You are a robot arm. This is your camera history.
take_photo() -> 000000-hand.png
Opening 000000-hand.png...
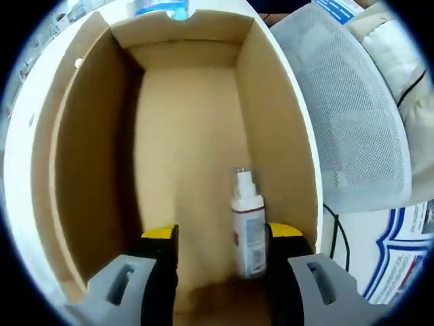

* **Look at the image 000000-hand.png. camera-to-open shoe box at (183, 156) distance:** 14cm
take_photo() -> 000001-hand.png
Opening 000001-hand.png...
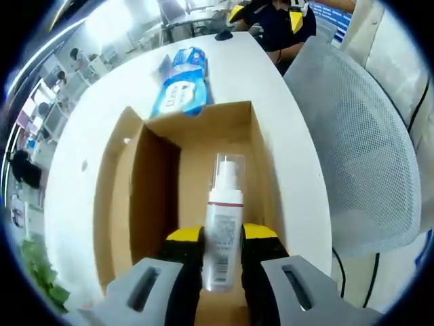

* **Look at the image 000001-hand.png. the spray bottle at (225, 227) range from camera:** 10cm
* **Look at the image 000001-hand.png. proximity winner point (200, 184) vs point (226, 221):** point (226, 221)
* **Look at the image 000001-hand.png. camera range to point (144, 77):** 41cm
